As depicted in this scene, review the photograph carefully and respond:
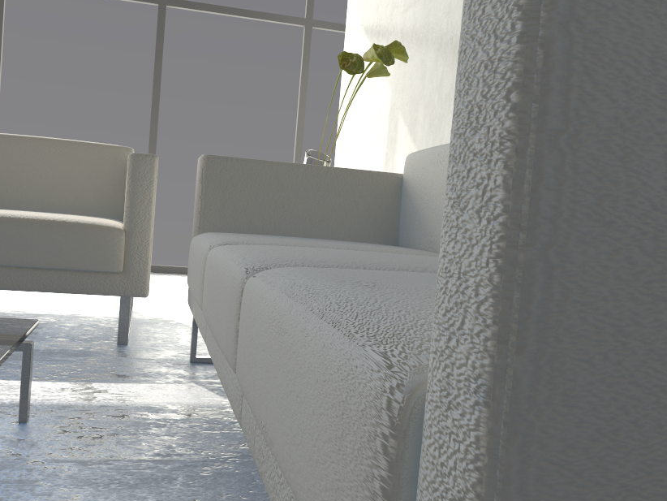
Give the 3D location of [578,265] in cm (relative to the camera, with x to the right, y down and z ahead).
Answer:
(9, 1, 28)

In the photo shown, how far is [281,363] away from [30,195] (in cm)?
234

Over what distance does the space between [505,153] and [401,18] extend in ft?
9.39

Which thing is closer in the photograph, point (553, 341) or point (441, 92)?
point (553, 341)

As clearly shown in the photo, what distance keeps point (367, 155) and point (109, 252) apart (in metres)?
1.49

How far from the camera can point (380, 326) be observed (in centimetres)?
45

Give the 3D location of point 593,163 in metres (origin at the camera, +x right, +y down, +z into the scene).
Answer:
(0.10, -0.03, 0.28)

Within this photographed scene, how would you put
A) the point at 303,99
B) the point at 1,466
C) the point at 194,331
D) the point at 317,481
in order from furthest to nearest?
1. the point at 303,99
2. the point at 194,331
3. the point at 1,466
4. the point at 317,481

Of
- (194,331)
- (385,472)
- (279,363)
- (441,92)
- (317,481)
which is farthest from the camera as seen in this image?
(441,92)

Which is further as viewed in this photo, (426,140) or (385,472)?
(426,140)

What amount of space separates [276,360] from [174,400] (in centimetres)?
108

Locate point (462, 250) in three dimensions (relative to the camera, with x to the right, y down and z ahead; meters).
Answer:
(0.05, 0.00, 0.31)

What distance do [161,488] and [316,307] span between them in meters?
0.69

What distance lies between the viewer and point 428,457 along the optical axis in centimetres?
33

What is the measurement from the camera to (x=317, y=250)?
48.6 inches

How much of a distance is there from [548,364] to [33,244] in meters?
2.05

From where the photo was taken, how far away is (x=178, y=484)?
112 cm

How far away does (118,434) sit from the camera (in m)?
1.35

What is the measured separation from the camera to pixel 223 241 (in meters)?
1.51

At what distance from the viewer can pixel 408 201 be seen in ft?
6.76

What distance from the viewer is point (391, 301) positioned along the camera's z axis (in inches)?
20.4

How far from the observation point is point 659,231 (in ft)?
0.94

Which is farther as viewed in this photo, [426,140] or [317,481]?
[426,140]
